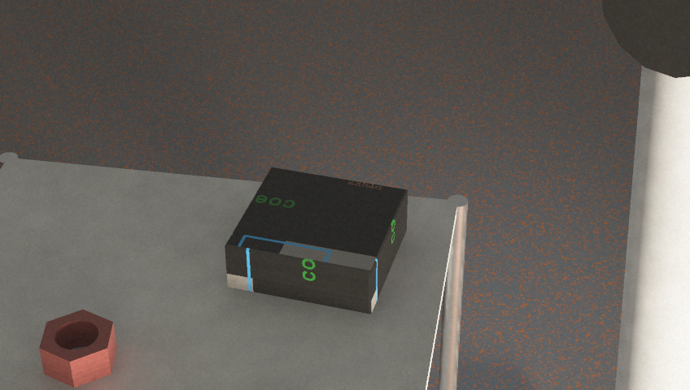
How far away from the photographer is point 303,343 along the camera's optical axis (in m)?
0.647

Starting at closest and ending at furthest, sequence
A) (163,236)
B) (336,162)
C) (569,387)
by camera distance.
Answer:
1. (163,236)
2. (569,387)
3. (336,162)

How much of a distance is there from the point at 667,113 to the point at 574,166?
1146 millimetres

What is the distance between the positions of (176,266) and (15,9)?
5.508 feet

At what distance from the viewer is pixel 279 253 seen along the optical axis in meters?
0.659

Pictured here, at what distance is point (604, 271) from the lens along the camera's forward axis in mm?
1687

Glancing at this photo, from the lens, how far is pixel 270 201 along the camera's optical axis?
695mm

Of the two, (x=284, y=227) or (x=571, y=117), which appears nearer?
(x=284, y=227)

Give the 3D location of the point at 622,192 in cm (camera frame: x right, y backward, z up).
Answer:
(38.2, -182.5, 0.3)

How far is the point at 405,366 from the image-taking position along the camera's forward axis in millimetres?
634

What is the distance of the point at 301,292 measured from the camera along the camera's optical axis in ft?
2.192

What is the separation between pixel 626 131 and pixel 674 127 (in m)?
1.229

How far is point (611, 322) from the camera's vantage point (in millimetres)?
1608

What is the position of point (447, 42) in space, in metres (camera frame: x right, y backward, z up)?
(0.168, -2.165, 0.249)

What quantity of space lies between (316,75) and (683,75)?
1399mm

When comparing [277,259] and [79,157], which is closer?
[277,259]

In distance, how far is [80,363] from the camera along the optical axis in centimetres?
61.7

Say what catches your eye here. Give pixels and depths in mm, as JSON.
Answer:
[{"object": "box", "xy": [317, 240], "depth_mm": 668}]
